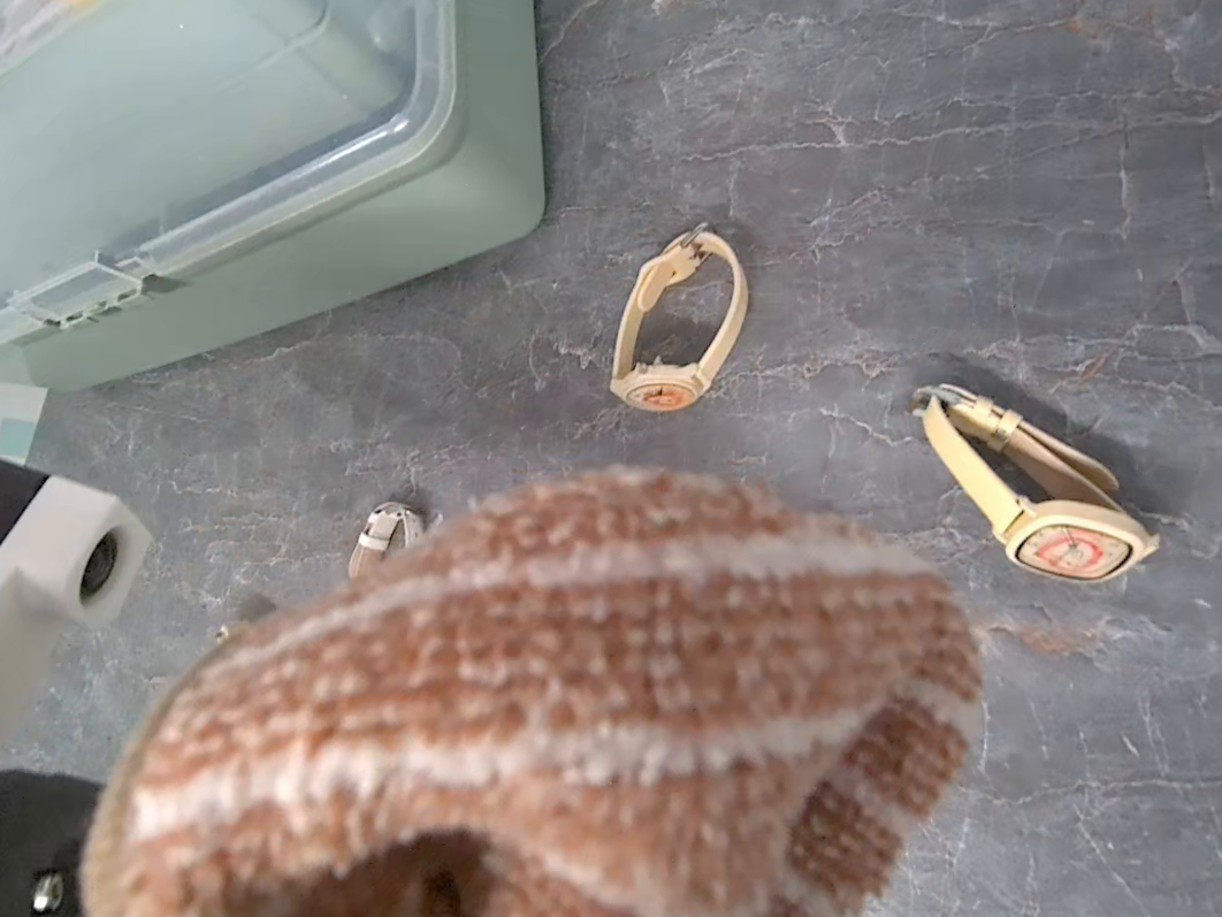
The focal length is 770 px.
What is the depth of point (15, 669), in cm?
20.1
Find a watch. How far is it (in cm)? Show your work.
Position in the image: (1069, 537)
Edge pixels: (982, 510), (1071, 447)
Apparent size = sqrt((1071 - 982)^2 + (510 - 447)^2) = 109 px
Actual size: about 3.6 cm
Depth = focal length * actual size / apparent size = 770 * 3.6 / 109 = 25.4 cm
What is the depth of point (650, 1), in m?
0.379
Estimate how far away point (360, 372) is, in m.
0.436
